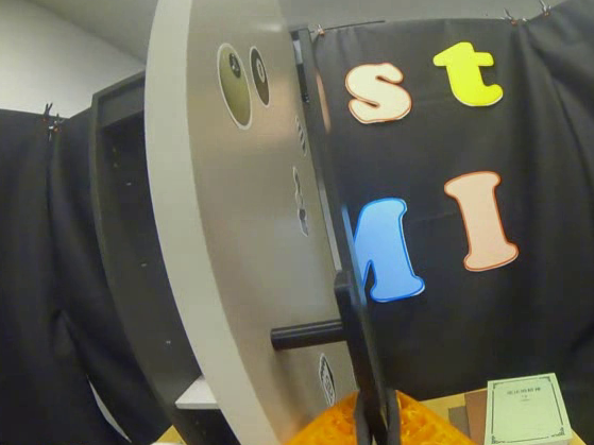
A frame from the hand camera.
> Say whether the point at (498, 10) is located less than 70 centimeters from the camera that shot this. Yes or no?
No.
> Say whether the point at (543, 324) is located less than 34 centimeters from the camera that shot this. Yes or no?
No.
> Say whether the point at (421, 190) is located less than 60 centimeters from the camera that shot this. Yes or no?
No.
> Say whether the point at (523, 197) is located less than 50 centimeters from the camera that shot this. Yes or no?
No.
> Say whether the point at (575, 435) is located less than 30 centimeters from the camera that shot this. Yes or no?
No.
> Say whether the point at (494, 129) is located less than 61 centimeters from the camera that shot this. Yes or no?
No.
> Depth of the point at (339, 35) from the viewer? Tell me briefly.
Roughly 96.4 centimeters from the viewpoint.
> Could you work out the distance between the point at (523, 197) and the point at (421, 190)? Tell me briefly.
Just about 30.9 centimeters.
